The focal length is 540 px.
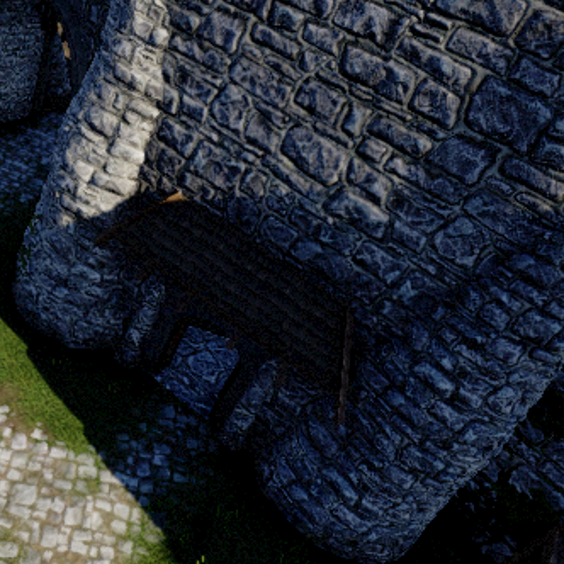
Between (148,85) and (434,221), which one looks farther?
(148,85)

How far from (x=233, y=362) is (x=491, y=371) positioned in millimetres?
7744

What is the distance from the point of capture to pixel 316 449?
40.8 ft

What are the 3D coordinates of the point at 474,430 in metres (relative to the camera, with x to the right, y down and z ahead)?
(3.25, 2.54, 10.41)

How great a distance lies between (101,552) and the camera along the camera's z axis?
10.6 m

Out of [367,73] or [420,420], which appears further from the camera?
[420,420]

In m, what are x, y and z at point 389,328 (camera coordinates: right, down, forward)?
(1.96, 0.84, 10.92)

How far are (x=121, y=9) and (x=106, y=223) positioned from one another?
15.1 ft

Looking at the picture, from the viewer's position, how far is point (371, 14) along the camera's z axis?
8591 millimetres

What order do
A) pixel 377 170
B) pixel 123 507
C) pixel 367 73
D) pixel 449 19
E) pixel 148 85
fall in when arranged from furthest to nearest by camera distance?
pixel 123 507 → pixel 148 85 → pixel 377 170 → pixel 367 73 → pixel 449 19

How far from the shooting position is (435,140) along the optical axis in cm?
911

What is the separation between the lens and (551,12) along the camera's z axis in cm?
787

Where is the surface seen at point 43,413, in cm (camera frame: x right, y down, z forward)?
(-547, 301, 1197)

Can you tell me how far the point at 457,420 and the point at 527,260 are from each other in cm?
304

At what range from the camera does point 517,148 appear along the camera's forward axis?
346 inches

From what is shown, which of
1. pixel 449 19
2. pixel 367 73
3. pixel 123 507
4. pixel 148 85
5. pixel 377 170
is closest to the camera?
pixel 449 19

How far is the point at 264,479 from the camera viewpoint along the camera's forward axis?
13.0 metres

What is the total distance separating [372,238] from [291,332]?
240cm

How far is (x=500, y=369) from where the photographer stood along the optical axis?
994 centimetres

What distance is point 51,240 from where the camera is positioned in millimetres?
12439

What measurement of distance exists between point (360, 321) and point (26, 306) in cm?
847

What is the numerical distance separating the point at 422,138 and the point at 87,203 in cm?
713

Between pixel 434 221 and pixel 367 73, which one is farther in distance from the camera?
pixel 434 221
